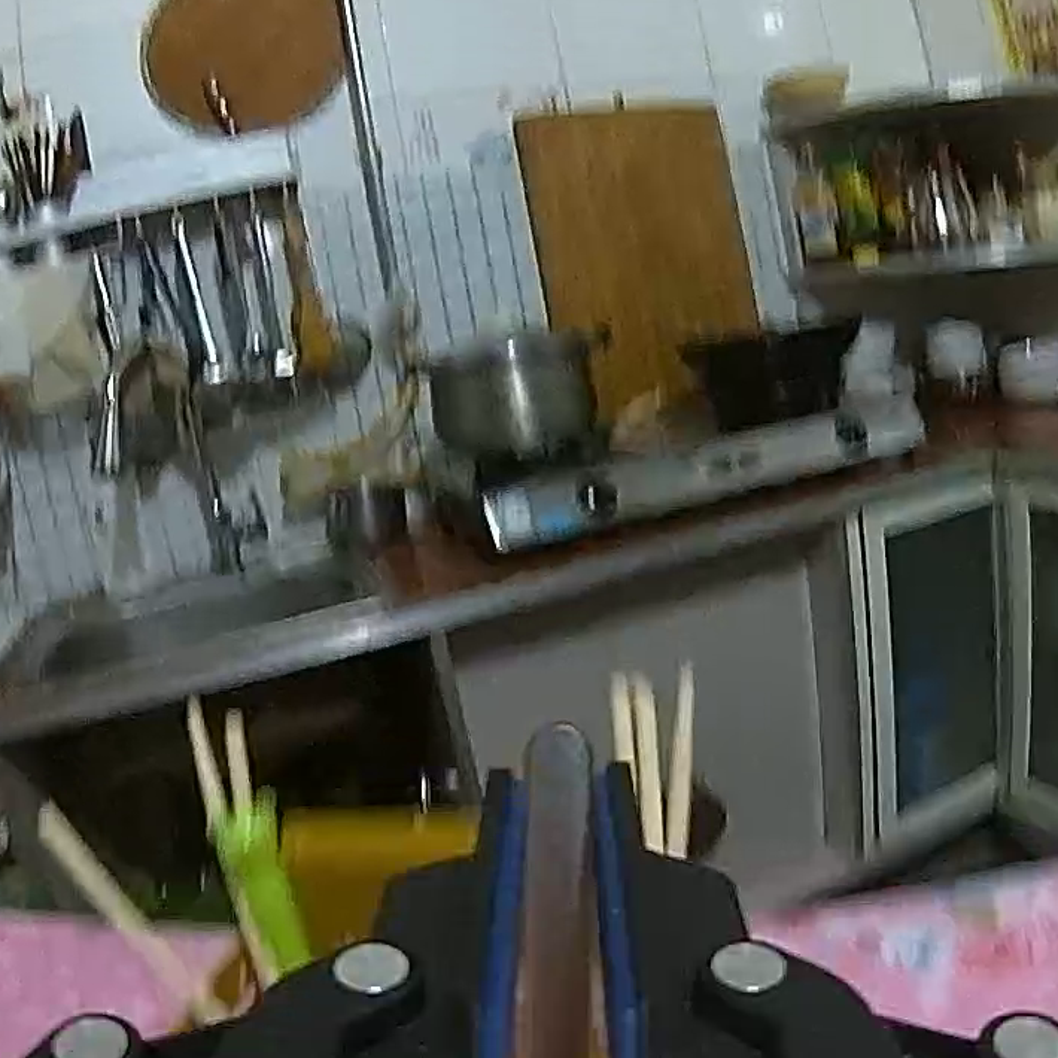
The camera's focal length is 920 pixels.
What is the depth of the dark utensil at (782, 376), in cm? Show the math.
True span ≈ 22.8 cm
Opposite edges: (701, 388), (840, 368)
Apparent span = √((840 − 701)² + (388 − 368)²) = 140 px
Depth = focal length × true span ÷ apparent span = 920 × 22.8 ÷ 140 = 149.8 cm
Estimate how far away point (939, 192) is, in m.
1.532
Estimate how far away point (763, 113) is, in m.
1.734
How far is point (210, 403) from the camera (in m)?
1.351
